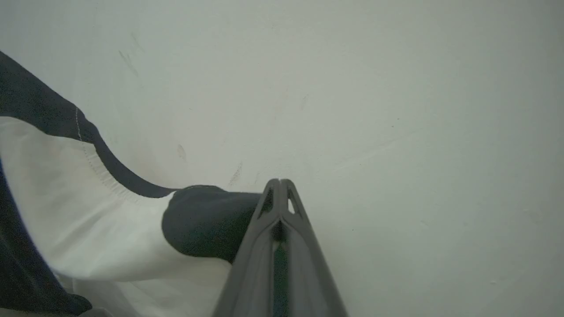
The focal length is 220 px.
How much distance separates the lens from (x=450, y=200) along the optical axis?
7.36 inches

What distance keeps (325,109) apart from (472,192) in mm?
154

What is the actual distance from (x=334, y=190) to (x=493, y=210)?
0.13m

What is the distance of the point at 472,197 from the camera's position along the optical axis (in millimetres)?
181

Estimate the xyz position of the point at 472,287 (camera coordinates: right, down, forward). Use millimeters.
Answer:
(143, 97, 154)

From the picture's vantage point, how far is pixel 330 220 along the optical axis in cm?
20.4

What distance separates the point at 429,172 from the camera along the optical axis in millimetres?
195

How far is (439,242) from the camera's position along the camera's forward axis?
0.18m

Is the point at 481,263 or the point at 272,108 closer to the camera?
the point at 481,263

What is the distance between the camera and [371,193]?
0.21 m

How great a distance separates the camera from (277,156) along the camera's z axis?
0.26m

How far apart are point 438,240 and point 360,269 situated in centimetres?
7.4

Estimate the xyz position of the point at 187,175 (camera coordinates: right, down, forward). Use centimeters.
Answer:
(-9.1, 1.8, 21.6)

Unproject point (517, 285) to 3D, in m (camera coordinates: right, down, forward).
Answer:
(0.167, 0.090, 0.141)

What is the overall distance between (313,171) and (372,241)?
0.09 metres

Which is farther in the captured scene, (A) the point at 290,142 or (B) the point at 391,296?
(A) the point at 290,142

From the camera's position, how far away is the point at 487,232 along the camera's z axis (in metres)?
0.17

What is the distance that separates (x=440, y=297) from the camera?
0.16m

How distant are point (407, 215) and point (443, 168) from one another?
5.2 cm

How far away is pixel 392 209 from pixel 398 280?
58 millimetres

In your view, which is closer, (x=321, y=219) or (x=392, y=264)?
(x=392, y=264)
